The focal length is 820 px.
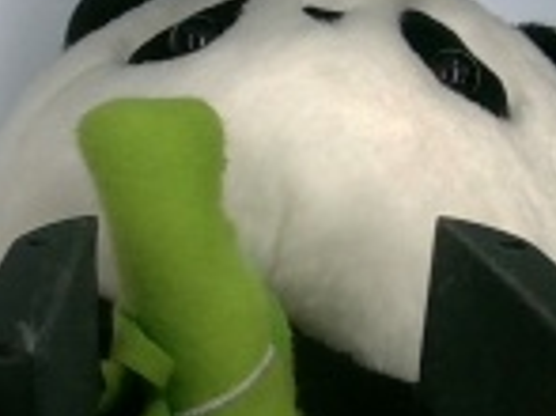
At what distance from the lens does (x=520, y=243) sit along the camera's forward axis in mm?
96

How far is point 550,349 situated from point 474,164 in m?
0.07

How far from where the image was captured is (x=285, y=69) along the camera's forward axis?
0.438 ft

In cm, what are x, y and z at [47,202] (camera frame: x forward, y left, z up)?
(13.8, 4.0, 0.1)

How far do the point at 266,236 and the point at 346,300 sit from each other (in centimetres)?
1.6

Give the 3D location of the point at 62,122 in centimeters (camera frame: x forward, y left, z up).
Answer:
(14.6, 3.9, 1.5)

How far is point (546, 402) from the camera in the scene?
7.8 centimetres

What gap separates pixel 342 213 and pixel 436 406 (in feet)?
0.12

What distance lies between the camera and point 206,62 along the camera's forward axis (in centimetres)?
14.1

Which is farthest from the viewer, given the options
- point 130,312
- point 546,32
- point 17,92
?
point 17,92

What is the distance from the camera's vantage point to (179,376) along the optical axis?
9.8 cm

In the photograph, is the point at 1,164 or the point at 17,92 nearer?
the point at 1,164

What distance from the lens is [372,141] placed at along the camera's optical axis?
5.14 inches

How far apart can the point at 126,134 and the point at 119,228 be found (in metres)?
0.01

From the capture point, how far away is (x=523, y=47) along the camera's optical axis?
0.565 ft

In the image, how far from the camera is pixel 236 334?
105 millimetres

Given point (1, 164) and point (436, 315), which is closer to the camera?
point (436, 315)

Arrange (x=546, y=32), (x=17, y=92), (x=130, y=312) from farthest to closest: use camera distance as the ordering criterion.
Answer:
(x=17, y=92)
(x=546, y=32)
(x=130, y=312)

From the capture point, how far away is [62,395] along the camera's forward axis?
0.08 meters

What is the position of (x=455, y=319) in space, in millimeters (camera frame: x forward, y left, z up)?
(96, -20, -13)

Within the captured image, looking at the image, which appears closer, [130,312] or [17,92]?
[130,312]

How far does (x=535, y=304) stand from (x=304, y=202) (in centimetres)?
5.2

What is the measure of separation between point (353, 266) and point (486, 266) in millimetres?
41
